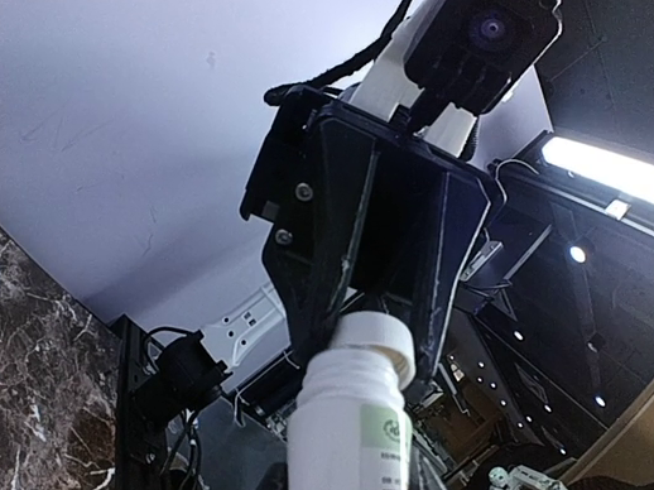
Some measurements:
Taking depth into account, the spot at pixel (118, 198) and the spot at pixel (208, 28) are 29.5 centimetres apart.
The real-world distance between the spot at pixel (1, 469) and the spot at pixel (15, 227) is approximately 43.8 centimetres.
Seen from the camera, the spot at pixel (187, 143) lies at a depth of 63.2 centimetres.
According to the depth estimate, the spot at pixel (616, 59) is 235.6 centimetres from the camera.
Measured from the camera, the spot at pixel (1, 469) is 26.3 centimetres away.
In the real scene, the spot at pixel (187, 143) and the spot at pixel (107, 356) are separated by 34.0 centimetres, point to point.
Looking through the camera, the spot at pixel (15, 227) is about 57.2 centimetres away.
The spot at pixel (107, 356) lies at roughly 55.7 centimetres from the camera.
